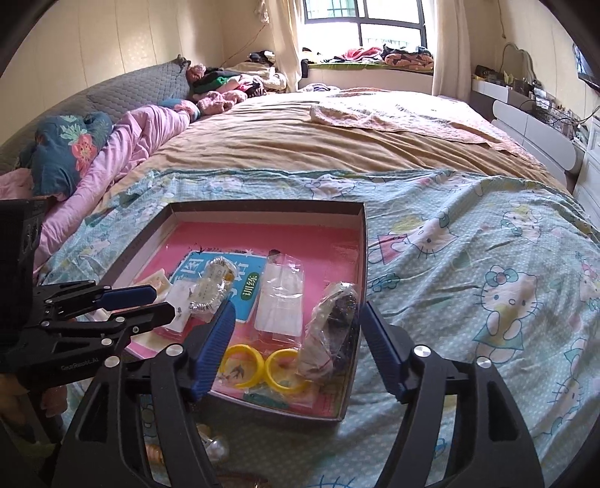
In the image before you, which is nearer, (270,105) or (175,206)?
(175,206)

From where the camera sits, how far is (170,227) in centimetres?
33.5

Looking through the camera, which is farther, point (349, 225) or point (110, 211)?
point (110, 211)

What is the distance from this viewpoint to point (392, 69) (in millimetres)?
1801

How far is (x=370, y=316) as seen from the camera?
0.105 m

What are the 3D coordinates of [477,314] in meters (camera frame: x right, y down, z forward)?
(0.170, 0.064, 0.161)

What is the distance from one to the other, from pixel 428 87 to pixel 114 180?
111.28 inches

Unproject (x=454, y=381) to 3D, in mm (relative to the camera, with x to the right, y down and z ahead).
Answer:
(58, 50, 59)

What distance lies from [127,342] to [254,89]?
211.4 cm

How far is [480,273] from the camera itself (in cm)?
18.9

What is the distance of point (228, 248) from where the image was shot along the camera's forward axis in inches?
11.12

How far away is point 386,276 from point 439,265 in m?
0.061

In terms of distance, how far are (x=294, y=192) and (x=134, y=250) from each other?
10.43 inches

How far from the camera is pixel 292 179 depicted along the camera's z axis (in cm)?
39.0

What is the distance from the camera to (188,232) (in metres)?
0.324

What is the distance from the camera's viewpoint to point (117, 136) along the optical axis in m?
0.600

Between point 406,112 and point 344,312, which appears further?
point 406,112

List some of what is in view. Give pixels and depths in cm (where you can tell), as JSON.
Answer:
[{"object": "long clear bag", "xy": [281, 296]}, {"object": "bagged silver bracelet", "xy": [211, 285]}, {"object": "Hello Kitty sheet", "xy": [487, 281], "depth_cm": 18.0}, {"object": "shallow dark box", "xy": [361, 262]}]
